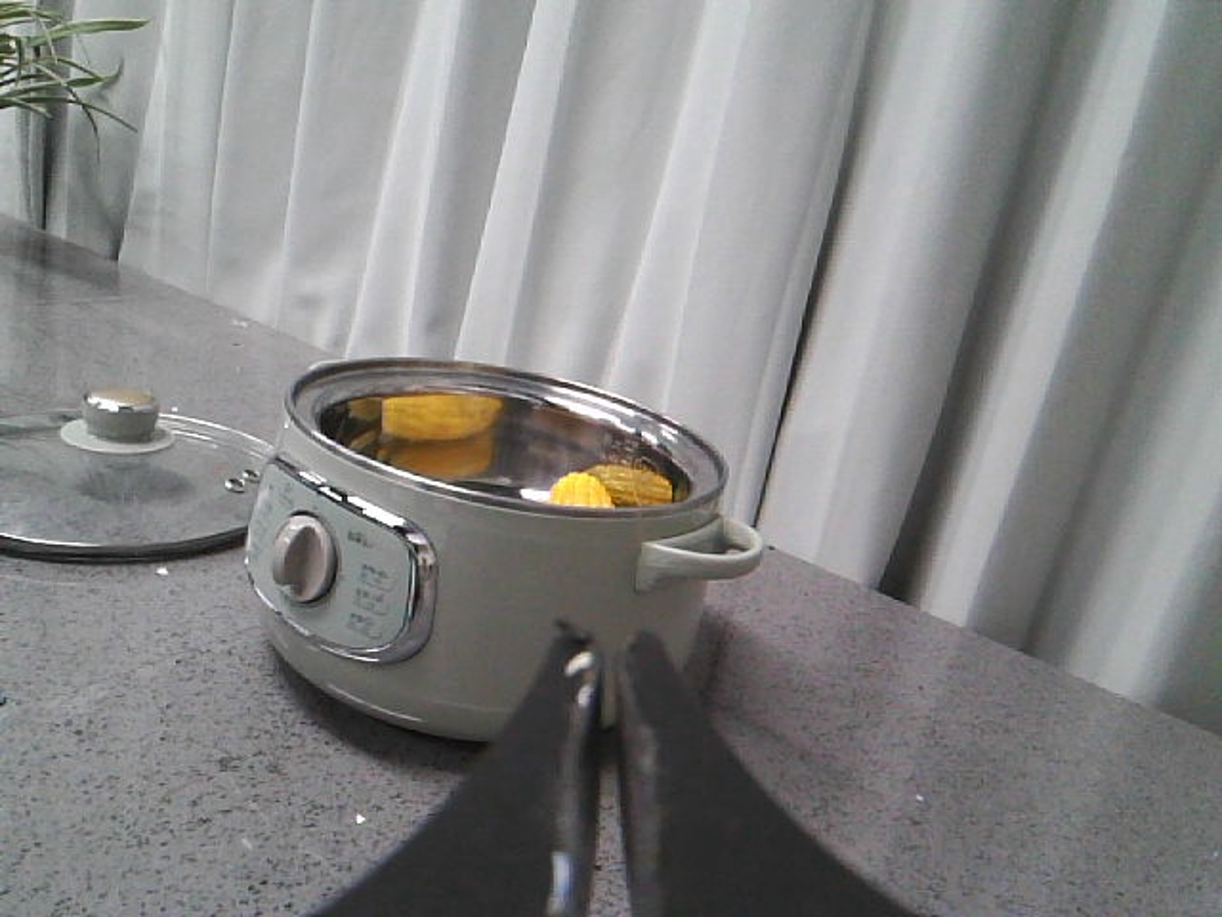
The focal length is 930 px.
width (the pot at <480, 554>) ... 22.7 cm
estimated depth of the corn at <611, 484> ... 58.1 cm
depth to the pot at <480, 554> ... 40.6 cm
